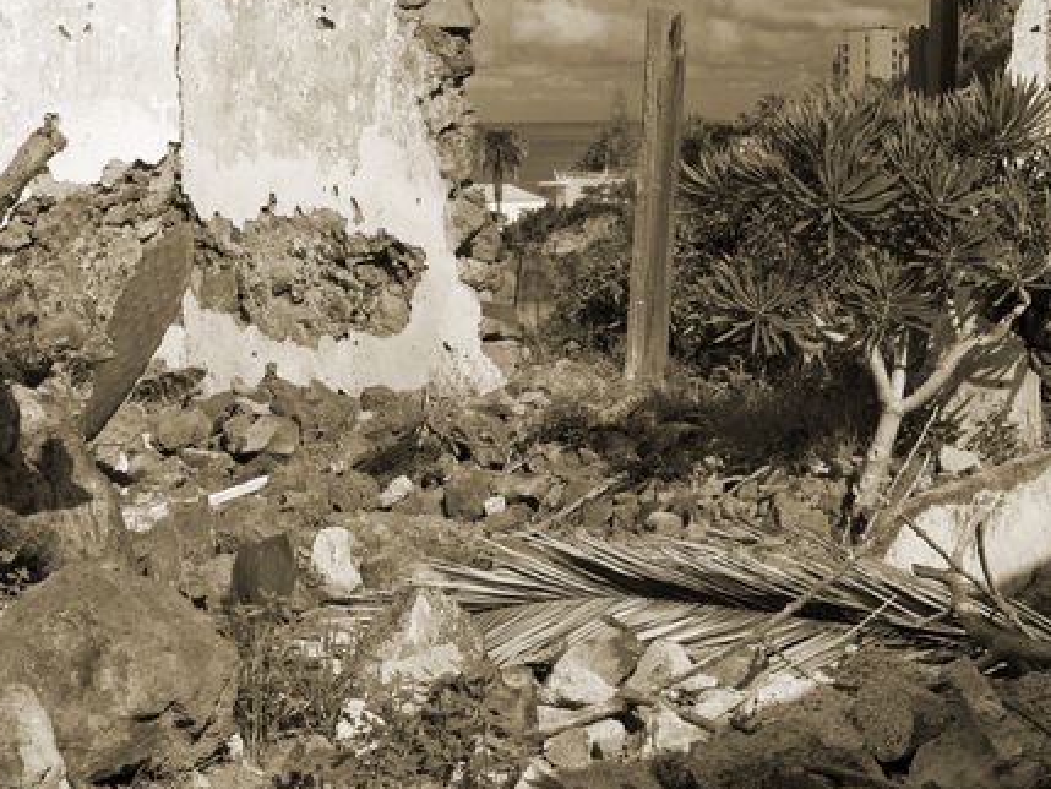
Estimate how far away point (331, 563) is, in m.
5.348
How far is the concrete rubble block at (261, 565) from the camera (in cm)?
515.2
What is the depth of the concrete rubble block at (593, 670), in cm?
455.9
